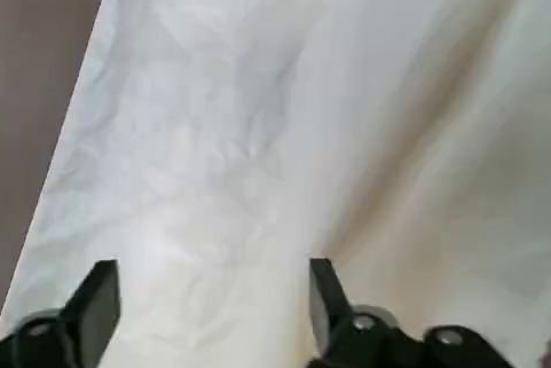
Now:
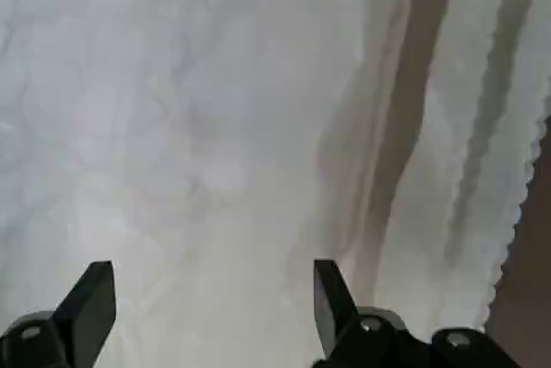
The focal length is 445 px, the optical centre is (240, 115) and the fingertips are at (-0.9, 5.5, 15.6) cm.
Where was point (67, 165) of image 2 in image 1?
[138, 192]
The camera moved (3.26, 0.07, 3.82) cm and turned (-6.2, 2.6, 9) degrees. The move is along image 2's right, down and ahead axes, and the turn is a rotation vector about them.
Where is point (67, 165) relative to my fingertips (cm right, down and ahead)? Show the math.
Same point in image 1: (138, 192)
Lens distortion: small
Corrected for the turn = (138, 192) rotated by (6.2, -2.6, -9) degrees = (128, 160)
Parallax in x = 128 - 67 = 61 px
Pixels from centre = 128 - 240 = -112 px
Depth = (focal length × move right - pixels from centre × move ahead) / parallax = (445 × 3.26 - (-112) × 3.82) / 61 = (1450.7 - (-427.84)) / 61 = 1878.54 / 61 = 30.8 cm
Right of the camera = (x - centre x) × depth / focal length = (67 - 240) × 30.8 / 445 = -12.0 cm
Down from the camera = (y - centre y) × depth / focal length = (165 - 115) × 30.8 / 445 = 3.5 cm
From the fingertips = (right, down, depth) - fingertips = (-12.0, 3.5, 30.8) - (-0.9, 5.5, 15.6) = (-11.1, -2.0, 15.2) cm
Would the fingertips close on that exact spot? no
